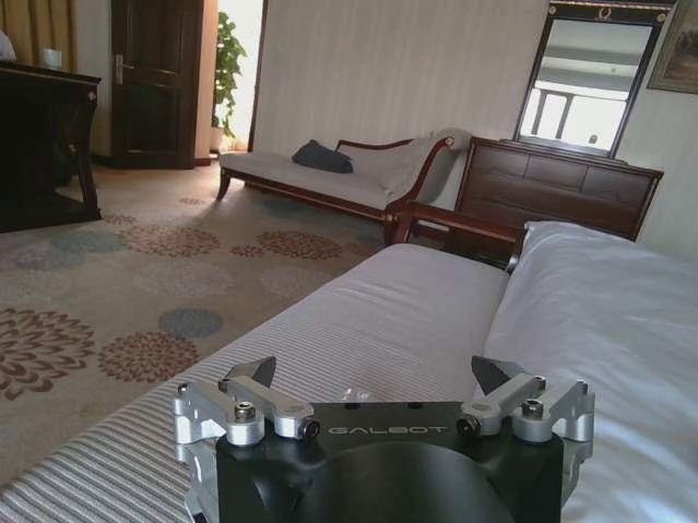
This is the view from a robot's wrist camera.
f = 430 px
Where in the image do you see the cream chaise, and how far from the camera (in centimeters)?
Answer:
x=329, y=179, 312 cm
